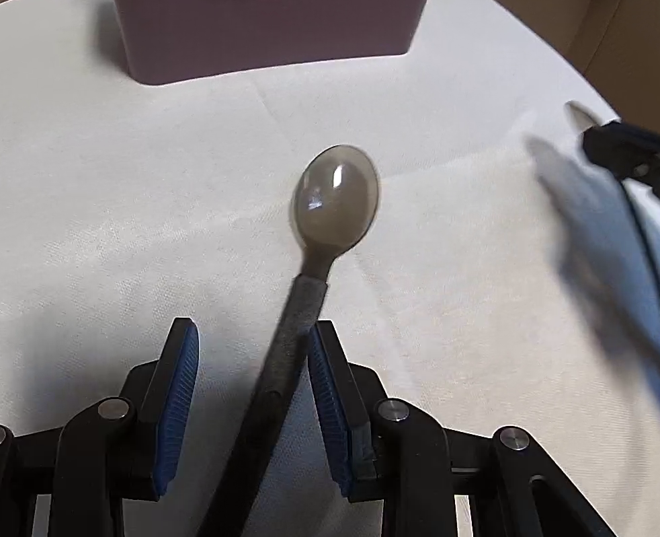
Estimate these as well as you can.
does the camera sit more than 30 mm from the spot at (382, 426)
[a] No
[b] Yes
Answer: b
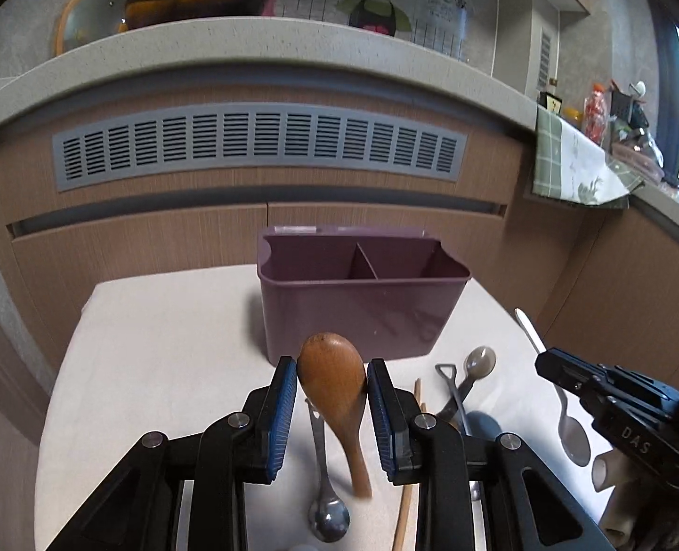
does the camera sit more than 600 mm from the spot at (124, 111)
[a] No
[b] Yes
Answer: a
